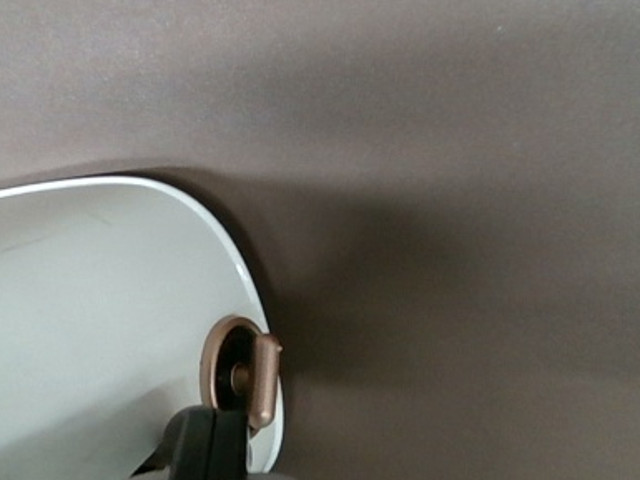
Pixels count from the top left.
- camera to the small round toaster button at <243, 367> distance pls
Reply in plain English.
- Relative to the camera, the small round toaster button at <243, 367> sits at a depth of 202 mm.
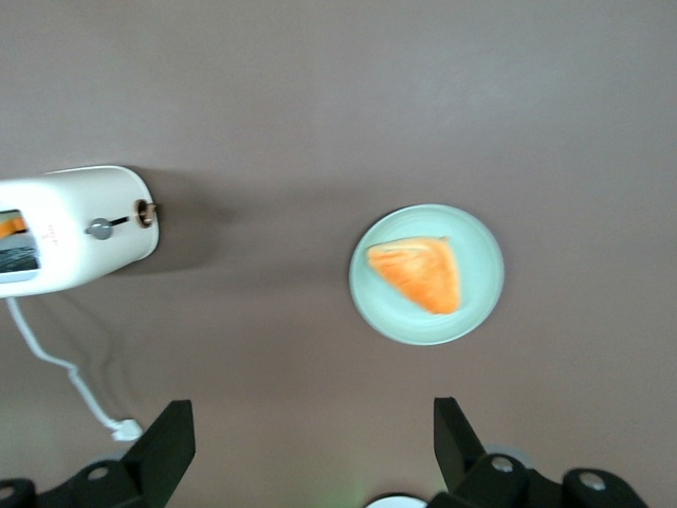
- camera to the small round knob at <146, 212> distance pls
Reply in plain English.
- Relative to the camera, the small round knob at <146, 212> sits at a depth of 546 mm.
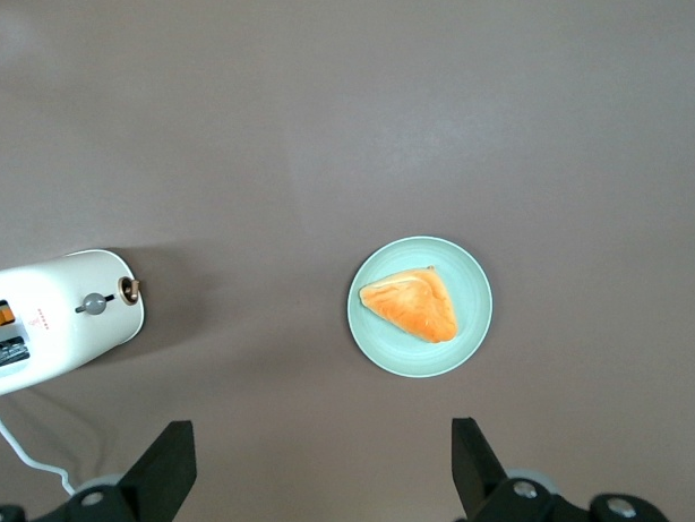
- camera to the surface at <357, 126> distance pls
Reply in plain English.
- Relative to the camera, the surface at <357, 126> sits at a depth of 591 mm.
